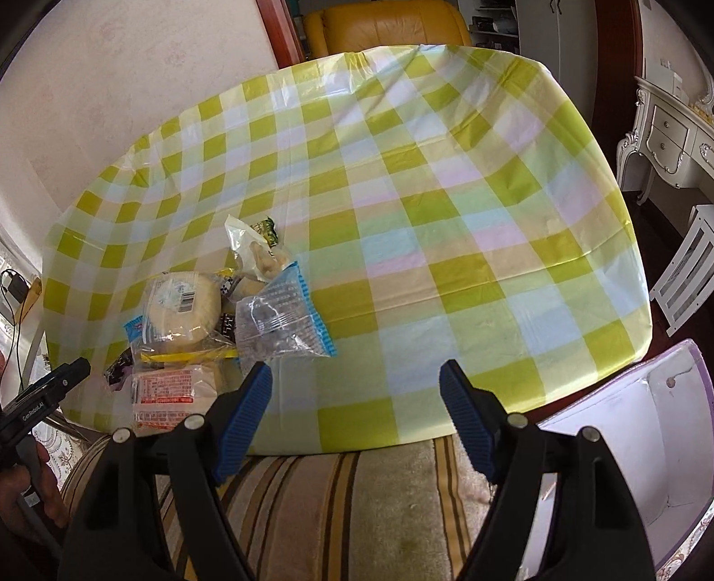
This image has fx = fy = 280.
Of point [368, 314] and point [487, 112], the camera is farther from point [487, 112].
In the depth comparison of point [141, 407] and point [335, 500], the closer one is point [335, 500].
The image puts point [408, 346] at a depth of 0.21 m.
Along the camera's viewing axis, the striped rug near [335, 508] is 0.13 m out.
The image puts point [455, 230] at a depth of 0.27 m.
